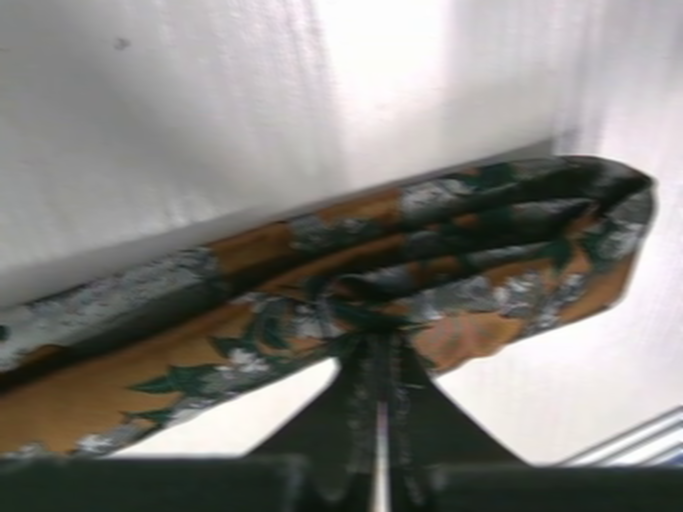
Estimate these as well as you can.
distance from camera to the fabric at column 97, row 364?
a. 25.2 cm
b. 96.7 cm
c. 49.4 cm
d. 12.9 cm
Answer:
d. 12.9 cm
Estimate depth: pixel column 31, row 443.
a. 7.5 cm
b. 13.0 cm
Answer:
b. 13.0 cm
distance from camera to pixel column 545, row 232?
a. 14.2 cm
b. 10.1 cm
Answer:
a. 14.2 cm
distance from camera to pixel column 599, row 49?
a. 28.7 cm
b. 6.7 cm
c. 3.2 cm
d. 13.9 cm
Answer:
d. 13.9 cm
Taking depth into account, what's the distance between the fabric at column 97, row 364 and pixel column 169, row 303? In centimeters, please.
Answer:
1.8 cm
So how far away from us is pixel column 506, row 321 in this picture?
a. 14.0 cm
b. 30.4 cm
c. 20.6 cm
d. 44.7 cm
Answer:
a. 14.0 cm
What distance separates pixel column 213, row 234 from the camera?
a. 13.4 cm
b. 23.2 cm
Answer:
a. 13.4 cm
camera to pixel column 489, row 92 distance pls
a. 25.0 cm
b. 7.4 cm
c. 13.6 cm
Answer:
c. 13.6 cm
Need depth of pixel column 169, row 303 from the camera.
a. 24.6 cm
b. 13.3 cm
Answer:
b. 13.3 cm
